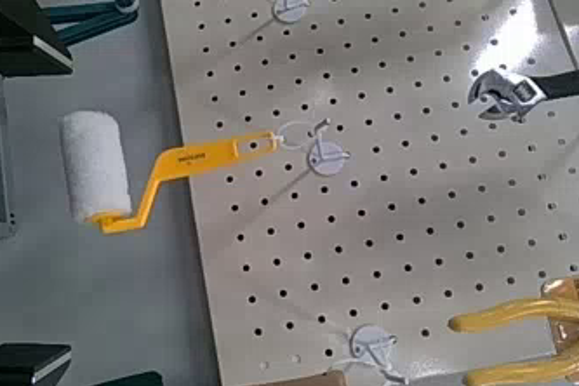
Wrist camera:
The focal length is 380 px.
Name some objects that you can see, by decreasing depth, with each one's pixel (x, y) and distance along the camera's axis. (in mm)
- white round hook: [324, 159], 363 mm
- white round hook: [372, 341], 329 mm
- yellow paint roller: [96, 174], 264 mm

